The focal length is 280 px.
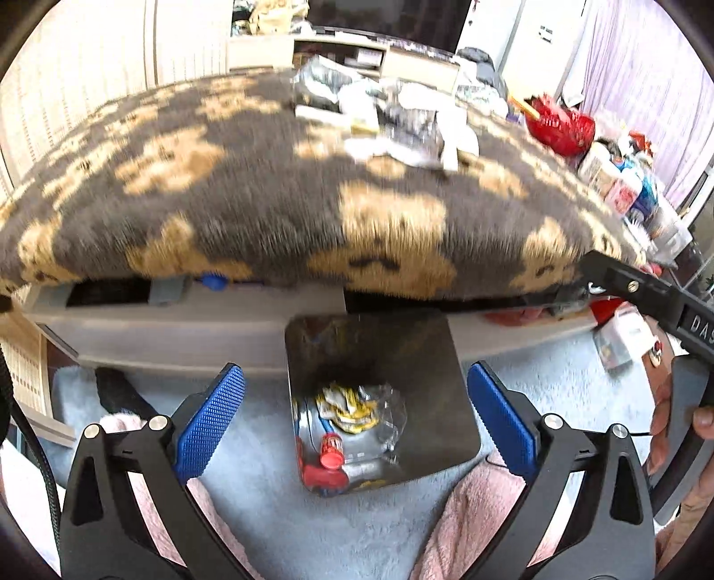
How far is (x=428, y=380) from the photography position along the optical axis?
35.0 centimetres

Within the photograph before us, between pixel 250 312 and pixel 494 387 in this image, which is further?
pixel 250 312

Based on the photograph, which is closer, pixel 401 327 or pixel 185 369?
pixel 401 327

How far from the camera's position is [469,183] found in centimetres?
23.2

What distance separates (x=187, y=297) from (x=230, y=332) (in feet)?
0.228

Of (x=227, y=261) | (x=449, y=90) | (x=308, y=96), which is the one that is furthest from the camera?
(x=449, y=90)

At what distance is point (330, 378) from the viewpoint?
43.9 cm

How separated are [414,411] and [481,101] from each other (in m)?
1.853

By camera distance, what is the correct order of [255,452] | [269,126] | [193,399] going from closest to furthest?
[193,399] → [269,126] → [255,452]

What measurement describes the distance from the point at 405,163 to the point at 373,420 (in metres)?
0.382

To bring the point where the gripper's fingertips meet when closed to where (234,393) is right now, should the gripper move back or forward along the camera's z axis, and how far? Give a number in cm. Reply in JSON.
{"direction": "back", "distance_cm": 3.5}

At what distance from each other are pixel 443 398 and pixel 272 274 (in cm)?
26.0

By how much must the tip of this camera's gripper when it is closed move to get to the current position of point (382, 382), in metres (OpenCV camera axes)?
(0.040, 0.124, 0.309)

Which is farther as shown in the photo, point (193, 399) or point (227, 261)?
point (227, 261)

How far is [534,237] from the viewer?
212mm

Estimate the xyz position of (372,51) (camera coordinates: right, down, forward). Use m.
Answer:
(0.080, -1.346, 1.131)

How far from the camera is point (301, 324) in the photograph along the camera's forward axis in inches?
11.67

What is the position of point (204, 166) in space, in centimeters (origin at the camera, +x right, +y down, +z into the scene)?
(-12.3, -9.7, 18.0)

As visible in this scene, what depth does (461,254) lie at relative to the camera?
0.674ft

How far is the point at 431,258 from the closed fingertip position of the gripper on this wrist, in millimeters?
109

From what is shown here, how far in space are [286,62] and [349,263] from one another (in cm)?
156.7

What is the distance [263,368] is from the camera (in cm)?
42.3

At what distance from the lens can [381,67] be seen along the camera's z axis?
119.1 centimetres

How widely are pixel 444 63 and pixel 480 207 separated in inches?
63.92

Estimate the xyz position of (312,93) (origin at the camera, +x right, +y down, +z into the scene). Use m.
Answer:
(-0.055, -0.233, 0.268)

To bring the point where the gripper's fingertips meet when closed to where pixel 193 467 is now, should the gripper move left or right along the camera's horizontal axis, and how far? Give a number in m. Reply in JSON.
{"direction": "left", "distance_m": 0.048}

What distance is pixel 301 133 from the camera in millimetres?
234
